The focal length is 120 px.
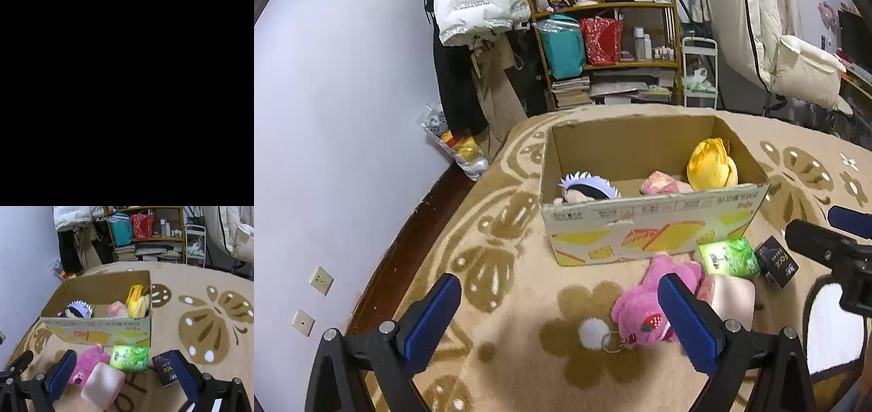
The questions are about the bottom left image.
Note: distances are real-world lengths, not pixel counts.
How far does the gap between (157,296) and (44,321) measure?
318 mm

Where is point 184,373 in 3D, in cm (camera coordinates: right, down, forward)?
(4.3, 4.7, 7.5)

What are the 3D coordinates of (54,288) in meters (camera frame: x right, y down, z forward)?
(-0.796, -0.242, 1.181)

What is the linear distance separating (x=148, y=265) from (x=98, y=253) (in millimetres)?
807

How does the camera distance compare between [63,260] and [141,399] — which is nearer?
[141,399]

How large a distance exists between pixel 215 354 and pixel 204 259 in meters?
1.028

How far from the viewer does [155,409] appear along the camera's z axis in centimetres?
16.0

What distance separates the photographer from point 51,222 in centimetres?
90.1

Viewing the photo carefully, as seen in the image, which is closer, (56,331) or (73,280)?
(56,331)

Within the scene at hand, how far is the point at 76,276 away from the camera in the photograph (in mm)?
1163

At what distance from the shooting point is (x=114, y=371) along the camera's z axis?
7.23 inches

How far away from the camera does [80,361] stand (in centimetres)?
21.4

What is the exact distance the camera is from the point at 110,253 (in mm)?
1207

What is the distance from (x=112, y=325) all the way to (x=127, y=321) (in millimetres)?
31

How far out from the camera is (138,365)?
0.685 feet

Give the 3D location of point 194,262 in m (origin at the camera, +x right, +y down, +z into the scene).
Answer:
(0.720, -0.505, 1.116)

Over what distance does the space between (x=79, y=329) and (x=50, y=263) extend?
1.182m

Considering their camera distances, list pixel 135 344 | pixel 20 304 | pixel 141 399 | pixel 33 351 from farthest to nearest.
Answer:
1. pixel 20 304
2. pixel 33 351
3. pixel 135 344
4. pixel 141 399

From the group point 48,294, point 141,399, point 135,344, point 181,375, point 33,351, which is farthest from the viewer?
point 48,294

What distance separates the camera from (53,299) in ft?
0.913

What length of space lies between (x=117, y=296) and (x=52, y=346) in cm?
24.2

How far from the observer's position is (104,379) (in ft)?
0.570
